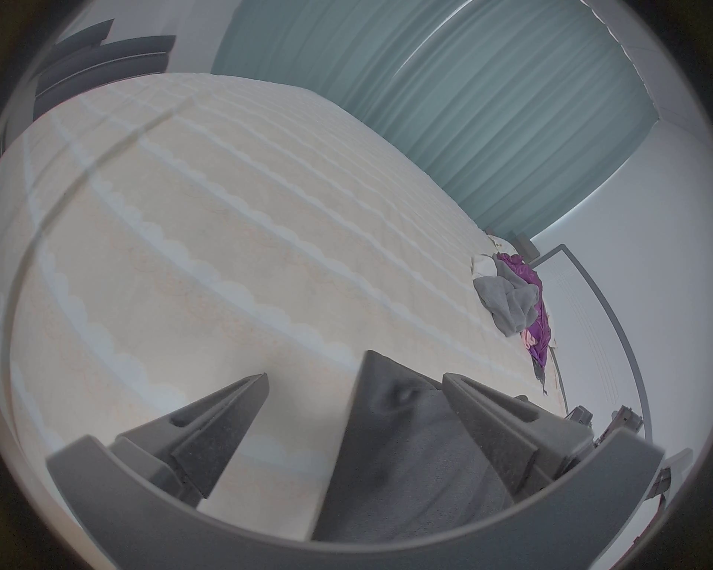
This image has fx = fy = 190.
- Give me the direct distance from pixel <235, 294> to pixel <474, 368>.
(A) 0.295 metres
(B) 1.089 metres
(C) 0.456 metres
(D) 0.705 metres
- A
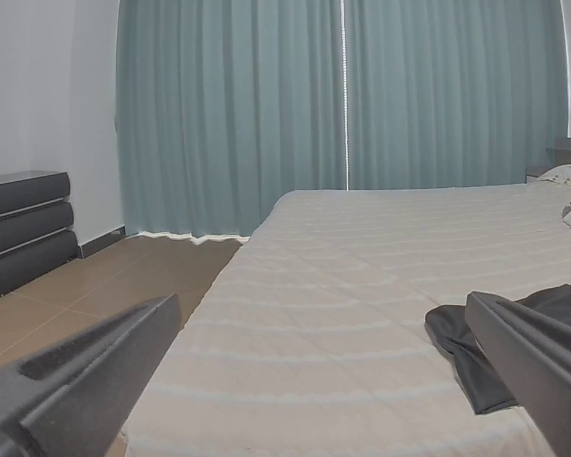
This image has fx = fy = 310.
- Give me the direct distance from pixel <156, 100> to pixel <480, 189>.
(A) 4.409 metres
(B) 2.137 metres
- B
